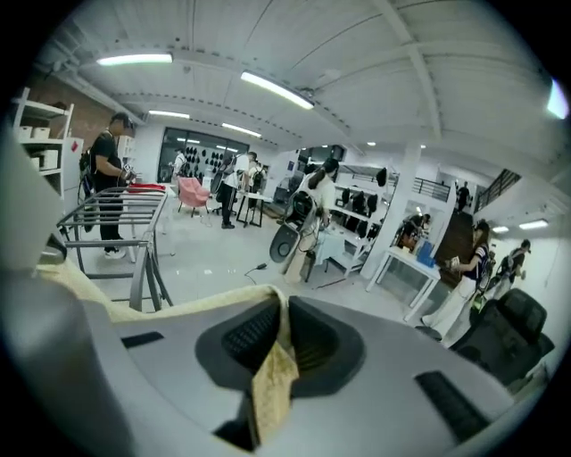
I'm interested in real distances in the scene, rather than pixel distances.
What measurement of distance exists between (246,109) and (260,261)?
369.3 centimetres

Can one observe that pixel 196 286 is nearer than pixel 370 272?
Yes

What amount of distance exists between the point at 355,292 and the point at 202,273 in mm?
2082

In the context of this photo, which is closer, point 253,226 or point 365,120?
point 365,120

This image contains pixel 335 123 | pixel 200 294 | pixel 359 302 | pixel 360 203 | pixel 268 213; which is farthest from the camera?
pixel 268 213

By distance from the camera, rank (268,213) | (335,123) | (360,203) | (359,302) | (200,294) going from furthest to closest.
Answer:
1. (268,213)
2. (335,123)
3. (360,203)
4. (359,302)
5. (200,294)

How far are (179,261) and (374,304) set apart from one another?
2.67 m

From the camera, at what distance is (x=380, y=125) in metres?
1.95

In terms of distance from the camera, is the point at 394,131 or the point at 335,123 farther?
the point at 335,123

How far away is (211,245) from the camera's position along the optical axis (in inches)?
77.33

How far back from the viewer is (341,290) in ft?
5.75

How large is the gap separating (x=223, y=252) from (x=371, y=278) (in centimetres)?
262.5

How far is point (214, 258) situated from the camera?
5.553 ft

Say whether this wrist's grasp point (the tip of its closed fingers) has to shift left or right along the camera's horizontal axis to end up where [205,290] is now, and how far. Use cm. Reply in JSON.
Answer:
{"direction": "left", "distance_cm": 84.0}

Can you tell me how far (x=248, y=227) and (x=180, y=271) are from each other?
77.30 inches

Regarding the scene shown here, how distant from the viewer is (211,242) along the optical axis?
2031 millimetres

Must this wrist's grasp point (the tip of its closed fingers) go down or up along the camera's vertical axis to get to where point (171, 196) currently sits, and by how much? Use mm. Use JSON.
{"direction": "up", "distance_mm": 427}

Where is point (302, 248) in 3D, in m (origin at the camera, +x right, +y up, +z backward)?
(0.160, -0.211, -1.511)

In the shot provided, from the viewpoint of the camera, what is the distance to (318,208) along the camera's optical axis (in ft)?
4.46

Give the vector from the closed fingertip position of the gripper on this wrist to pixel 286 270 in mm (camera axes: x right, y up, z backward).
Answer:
(-20, -493, -1642)

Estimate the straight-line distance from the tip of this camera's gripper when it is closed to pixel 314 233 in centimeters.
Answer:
138.3

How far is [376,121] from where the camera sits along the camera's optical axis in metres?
1.91

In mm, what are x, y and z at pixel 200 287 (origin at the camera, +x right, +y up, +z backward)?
(-911, -595, -1175)

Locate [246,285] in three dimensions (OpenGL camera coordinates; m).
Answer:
(-0.481, -0.629, -1.432)

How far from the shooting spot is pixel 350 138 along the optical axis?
2.64 meters

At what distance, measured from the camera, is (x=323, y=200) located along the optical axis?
134.0 centimetres

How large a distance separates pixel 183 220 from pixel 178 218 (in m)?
0.19
